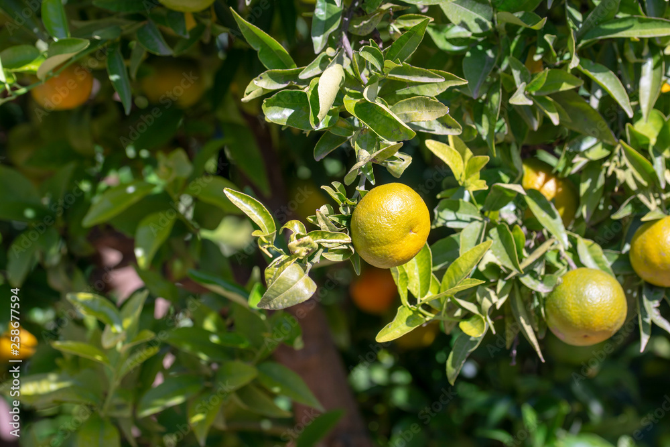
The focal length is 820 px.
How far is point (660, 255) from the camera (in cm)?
70.3
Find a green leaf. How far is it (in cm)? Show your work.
Pixel: (205, 342)
Opposite edges: (165, 338), (247, 346)
Size in the image = √((247 − 165)² + (346 − 338)²) = 82 px
Real size ≈ 8.6 cm
Distance = focal length × real size ÷ size in the image = 820 × 8.6 ÷ 82 = 86.0 cm
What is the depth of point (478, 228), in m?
0.708
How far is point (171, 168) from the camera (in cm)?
87.9
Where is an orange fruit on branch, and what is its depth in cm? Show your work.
Pixel: (585, 307)
Opposite edges: (547, 326), (623, 289)
Size in the image = √((623 − 547)² + (326 − 289)²) = 85 px
Real size ≈ 7.2 cm
Distance = focal length × real size ÷ size in the image = 820 × 7.2 ÷ 85 = 69.5 cm
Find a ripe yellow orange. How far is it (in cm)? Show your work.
Pixel: (390, 225)
Opposite edges: (372, 265), (408, 186)
Size in the image = √((408 − 372)² + (265 − 186)²) = 87 px
Real size ≈ 6.4 cm
Distance = focal length × real size ÷ size in the image = 820 × 6.4 ÷ 87 = 60.3 cm
